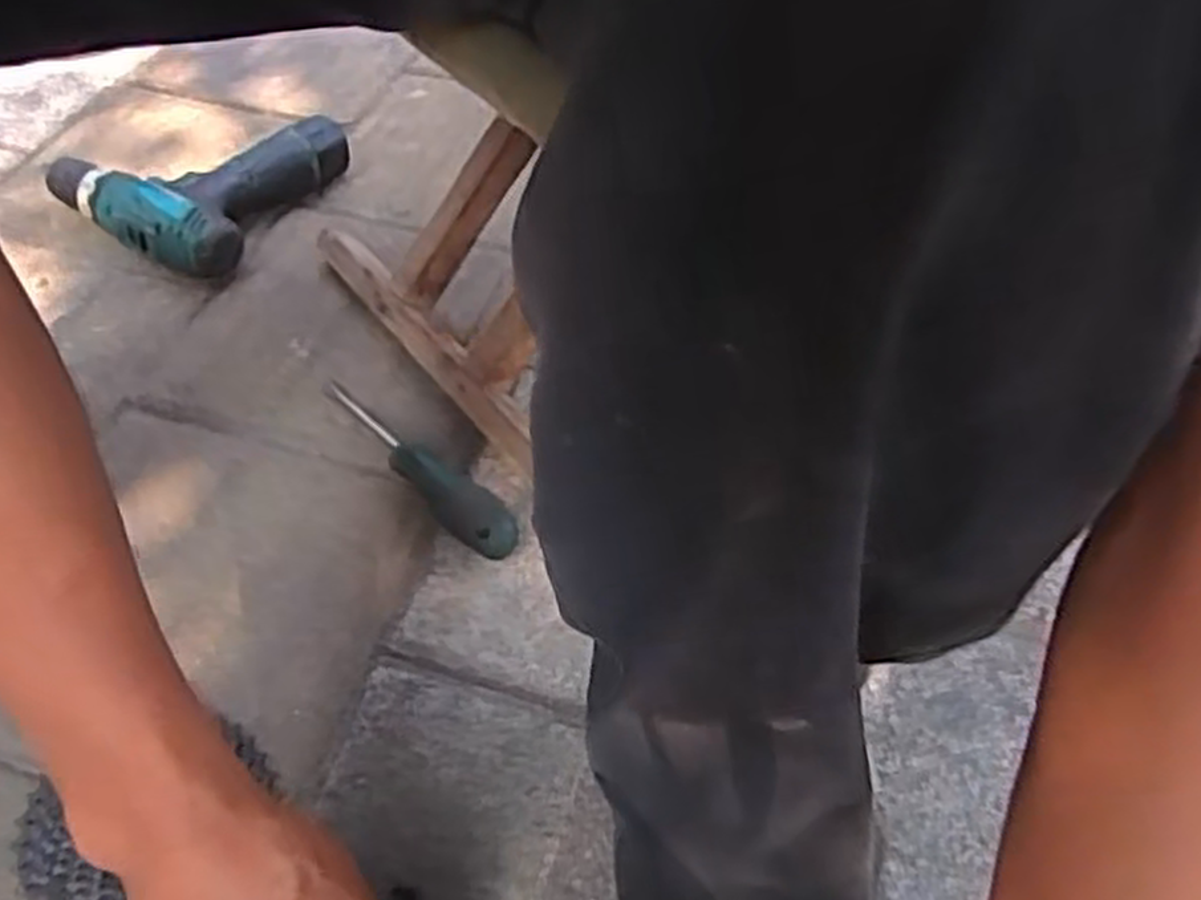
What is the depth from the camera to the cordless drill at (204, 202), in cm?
87.0
